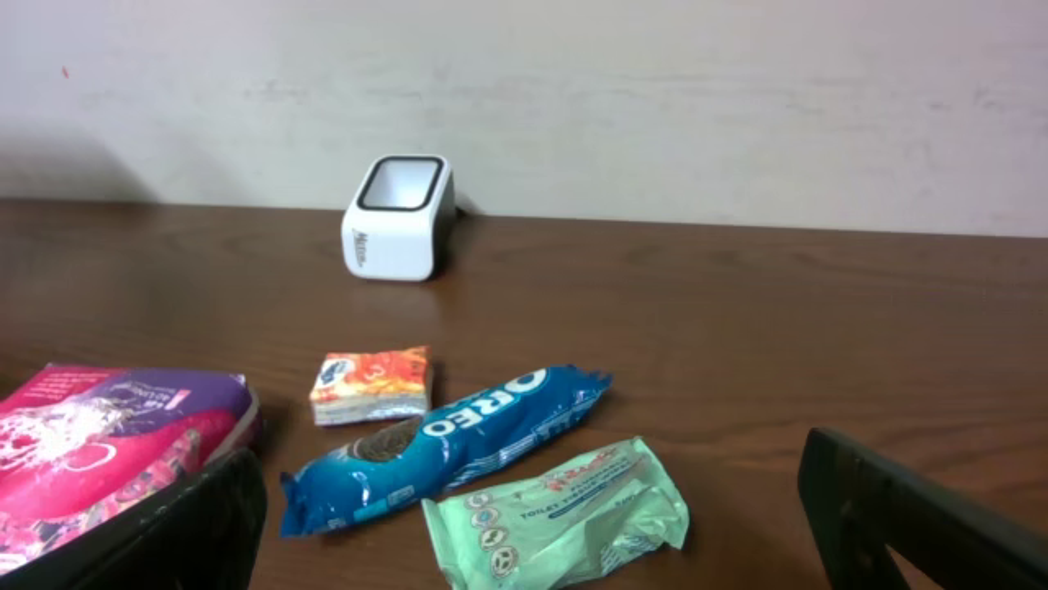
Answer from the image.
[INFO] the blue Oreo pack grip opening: 4.2 centimetres
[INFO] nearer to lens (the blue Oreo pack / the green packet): the green packet
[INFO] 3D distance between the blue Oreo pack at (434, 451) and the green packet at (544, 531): 7.6 centimetres
